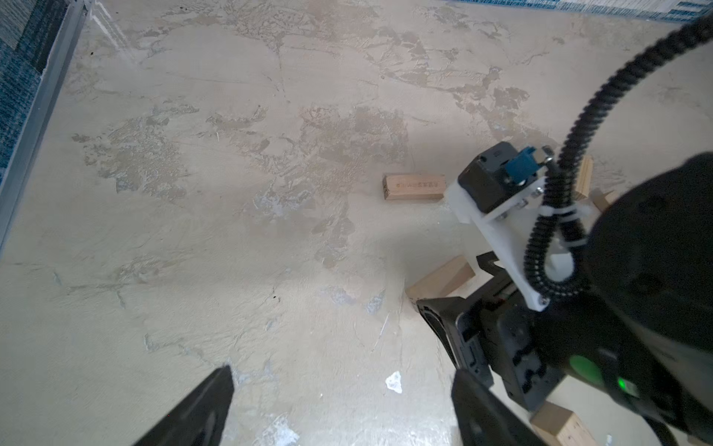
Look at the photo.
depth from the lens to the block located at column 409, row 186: 29.7 cm.
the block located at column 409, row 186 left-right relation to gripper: Right.
